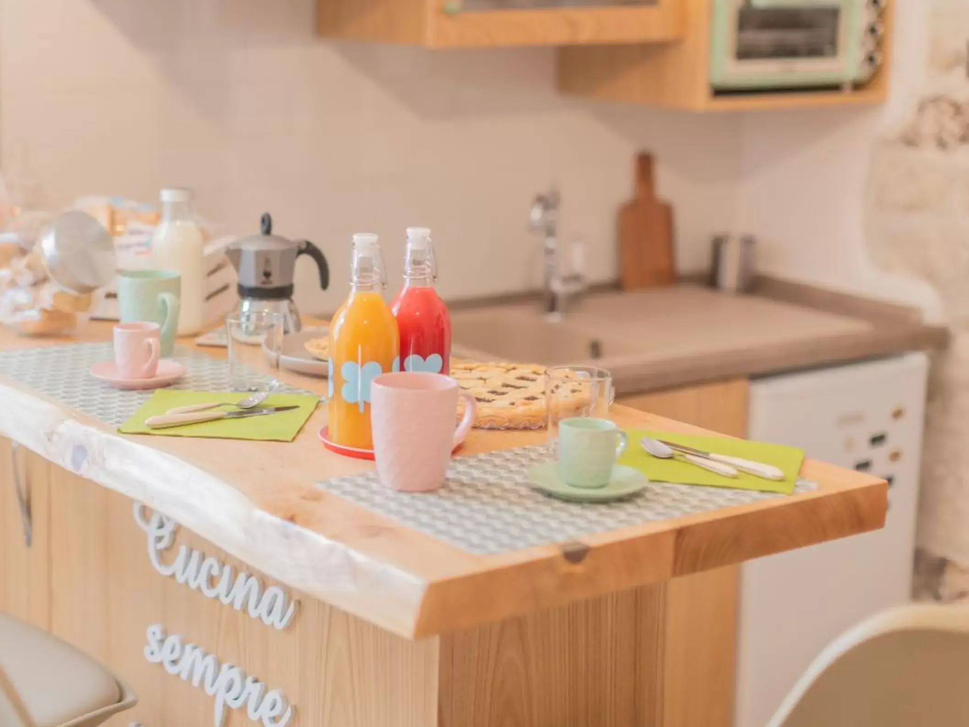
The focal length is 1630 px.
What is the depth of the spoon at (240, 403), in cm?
201.8
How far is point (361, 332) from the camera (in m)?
1.808
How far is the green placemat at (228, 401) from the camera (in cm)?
195.9
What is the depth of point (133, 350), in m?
2.135
